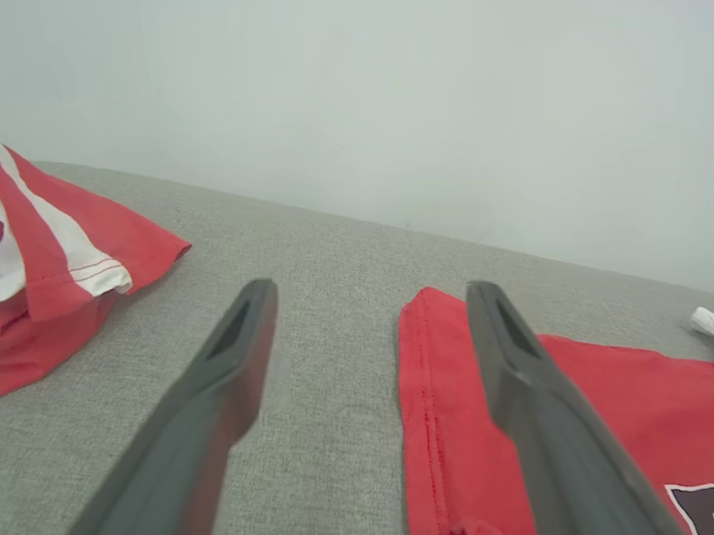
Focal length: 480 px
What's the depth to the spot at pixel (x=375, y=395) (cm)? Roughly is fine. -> Somewhere near 25 centimeters.
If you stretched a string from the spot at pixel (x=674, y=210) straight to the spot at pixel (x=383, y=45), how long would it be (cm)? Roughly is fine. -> I get 45 centimeters.
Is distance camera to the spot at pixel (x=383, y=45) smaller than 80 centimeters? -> yep
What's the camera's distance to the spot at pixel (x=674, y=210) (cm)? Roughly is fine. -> 65 centimeters or so.
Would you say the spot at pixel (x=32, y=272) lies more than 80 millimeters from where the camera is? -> yep
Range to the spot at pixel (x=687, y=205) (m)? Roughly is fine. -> Looks like 0.65 meters.
